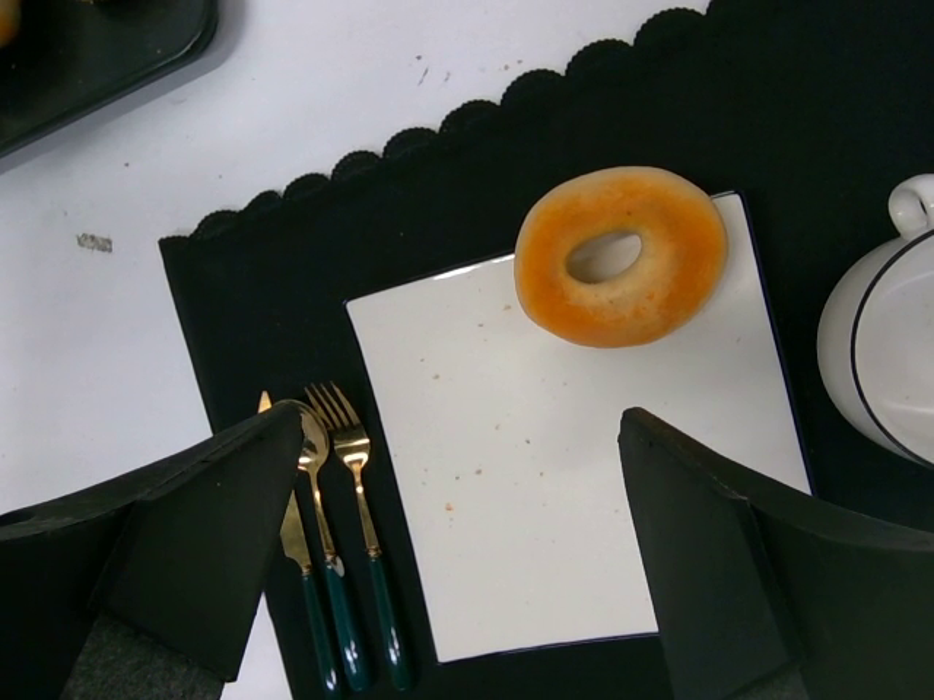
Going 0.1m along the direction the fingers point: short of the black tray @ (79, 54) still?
yes
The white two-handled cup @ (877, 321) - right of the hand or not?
yes
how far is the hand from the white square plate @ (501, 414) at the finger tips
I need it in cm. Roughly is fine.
around 17cm
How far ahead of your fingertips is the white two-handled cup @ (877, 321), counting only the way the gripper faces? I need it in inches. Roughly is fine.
around 3in
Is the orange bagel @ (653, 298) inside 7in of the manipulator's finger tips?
yes
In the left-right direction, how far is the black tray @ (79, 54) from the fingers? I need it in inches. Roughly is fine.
left by 11in
